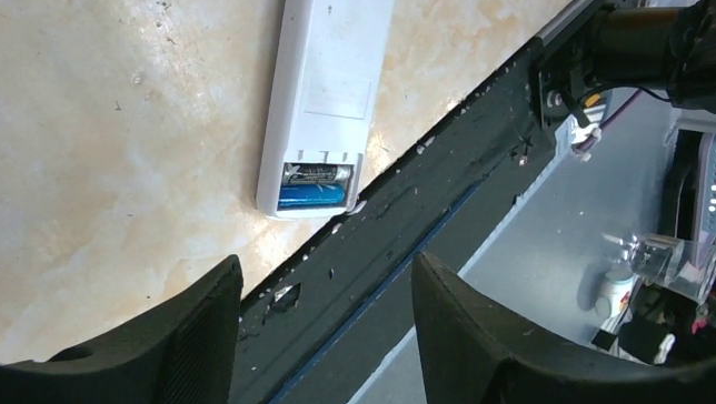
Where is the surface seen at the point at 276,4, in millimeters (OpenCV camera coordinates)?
(-34, -82, 198)

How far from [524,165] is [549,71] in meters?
0.07

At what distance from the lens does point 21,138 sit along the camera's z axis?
14.4 cm

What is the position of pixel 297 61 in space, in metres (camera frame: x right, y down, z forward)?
(-0.025, -0.057, 0.194)

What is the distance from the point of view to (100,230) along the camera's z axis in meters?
0.17

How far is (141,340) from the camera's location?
0.261 ft

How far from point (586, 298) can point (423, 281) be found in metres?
0.58

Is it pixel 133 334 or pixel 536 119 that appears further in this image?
pixel 536 119

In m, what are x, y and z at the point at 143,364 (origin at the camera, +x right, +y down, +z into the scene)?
(-0.030, 0.023, 0.066)

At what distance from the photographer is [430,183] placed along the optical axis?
314mm

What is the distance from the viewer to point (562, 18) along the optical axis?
38.2 centimetres

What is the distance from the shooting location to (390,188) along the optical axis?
0.28m

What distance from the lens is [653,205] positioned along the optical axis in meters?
0.75

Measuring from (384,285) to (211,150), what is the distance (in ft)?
0.50

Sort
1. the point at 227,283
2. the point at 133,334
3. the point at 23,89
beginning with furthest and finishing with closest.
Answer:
the point at 23,89
the point at 227,283
the point at 133,334

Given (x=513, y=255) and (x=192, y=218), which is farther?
(x=513, y=255)

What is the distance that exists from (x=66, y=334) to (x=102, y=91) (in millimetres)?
91

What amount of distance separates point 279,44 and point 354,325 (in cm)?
16.9

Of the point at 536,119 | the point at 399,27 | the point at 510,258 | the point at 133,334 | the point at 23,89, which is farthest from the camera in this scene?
the point at 510,258

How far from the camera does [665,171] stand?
74.0cm

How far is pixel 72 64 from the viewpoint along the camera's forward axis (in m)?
0.15

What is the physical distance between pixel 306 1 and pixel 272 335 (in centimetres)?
16.3
